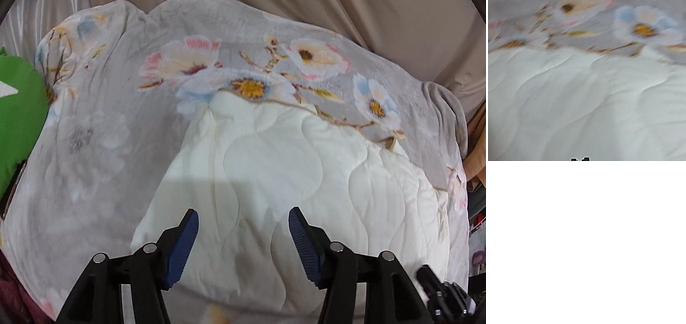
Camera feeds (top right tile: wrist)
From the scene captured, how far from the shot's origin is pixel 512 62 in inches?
10.83

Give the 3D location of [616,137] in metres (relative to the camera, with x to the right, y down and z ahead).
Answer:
(0.026, 0.049, 0.158)

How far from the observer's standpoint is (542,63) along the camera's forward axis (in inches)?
10.31

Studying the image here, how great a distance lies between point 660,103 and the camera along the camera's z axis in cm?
19.1

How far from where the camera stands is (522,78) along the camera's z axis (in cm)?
23.5

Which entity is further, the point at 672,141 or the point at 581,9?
the point at 581,9

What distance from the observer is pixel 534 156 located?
0.154 m

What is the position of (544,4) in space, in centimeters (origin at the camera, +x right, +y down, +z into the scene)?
(-13.2, -24.8, 57.2)

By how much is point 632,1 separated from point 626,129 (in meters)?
0.427

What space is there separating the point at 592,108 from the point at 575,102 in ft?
0.063

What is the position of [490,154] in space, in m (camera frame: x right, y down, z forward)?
(-0.098, 0.070, 0.164)

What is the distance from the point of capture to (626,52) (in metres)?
0.372

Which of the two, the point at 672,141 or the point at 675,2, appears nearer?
the point at 672,141

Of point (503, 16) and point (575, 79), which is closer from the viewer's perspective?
point (575, 79)

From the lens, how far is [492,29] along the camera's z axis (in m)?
0.536

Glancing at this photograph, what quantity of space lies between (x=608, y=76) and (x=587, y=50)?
0.572 feet

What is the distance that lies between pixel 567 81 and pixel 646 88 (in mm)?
91

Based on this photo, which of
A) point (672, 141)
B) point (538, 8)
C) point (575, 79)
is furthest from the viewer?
point (538, 8)

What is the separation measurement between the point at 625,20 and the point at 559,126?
35.7 centimetres

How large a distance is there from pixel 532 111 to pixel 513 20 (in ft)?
1.495

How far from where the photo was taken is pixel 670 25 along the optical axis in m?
0.425

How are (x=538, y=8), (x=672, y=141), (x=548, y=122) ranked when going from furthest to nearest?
1. (x=538, y=8)
2. (x=548, y=122)
3. (x=672, y=141)

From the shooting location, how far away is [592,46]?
15.78 inches
